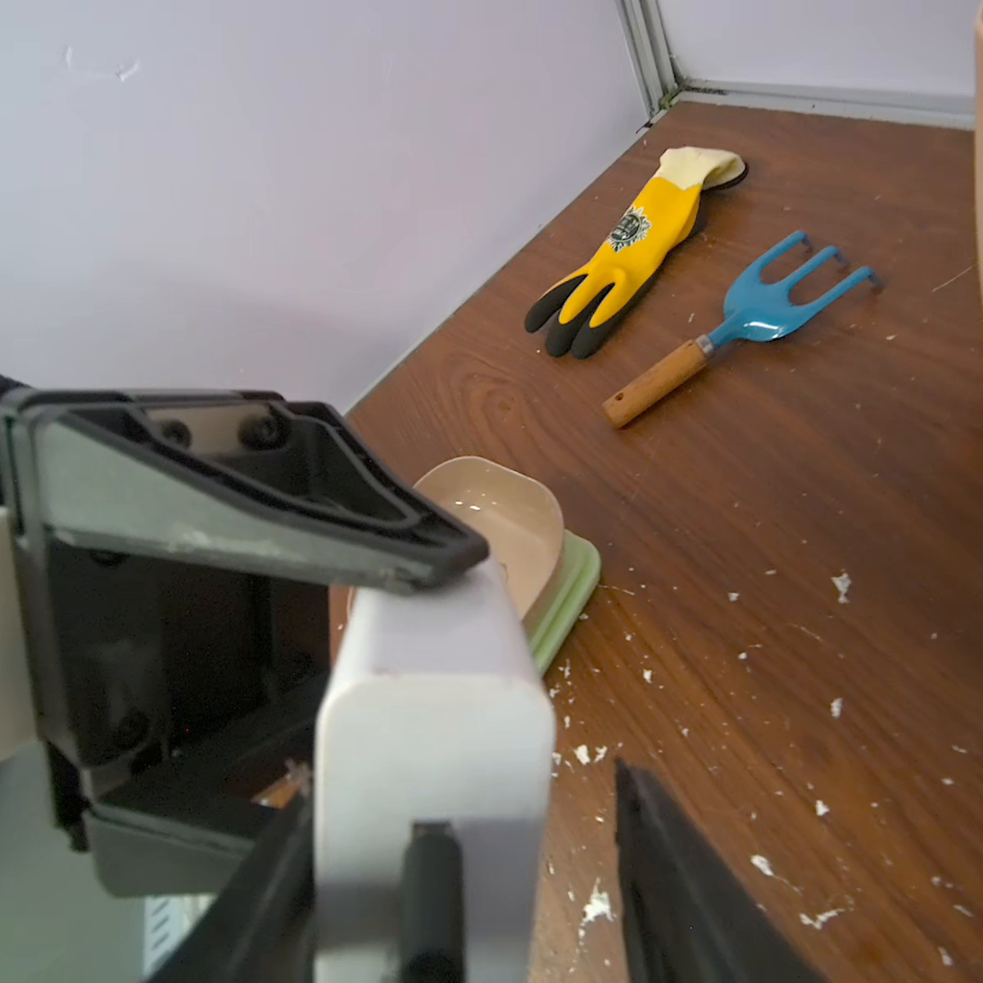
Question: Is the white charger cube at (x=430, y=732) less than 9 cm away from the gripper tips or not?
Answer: Yes.

